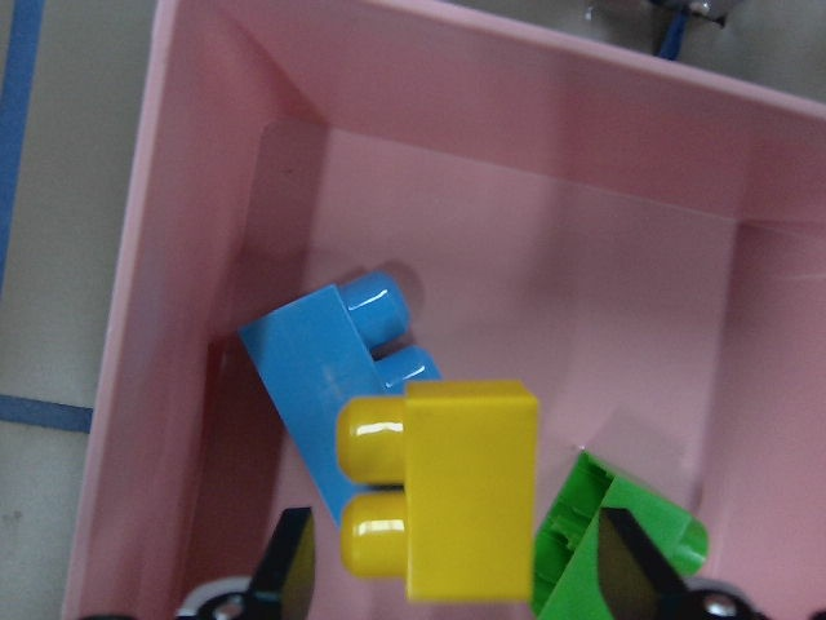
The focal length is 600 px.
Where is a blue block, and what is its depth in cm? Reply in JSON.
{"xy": [311, 348], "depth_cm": 21.4}
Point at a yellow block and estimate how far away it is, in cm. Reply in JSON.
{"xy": [452, 439], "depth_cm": 15.5}
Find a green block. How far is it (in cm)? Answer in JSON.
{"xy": [565, 587], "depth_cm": 23.4}
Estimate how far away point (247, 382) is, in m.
0.242
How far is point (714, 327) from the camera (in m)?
0.268
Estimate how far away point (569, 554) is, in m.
0.246
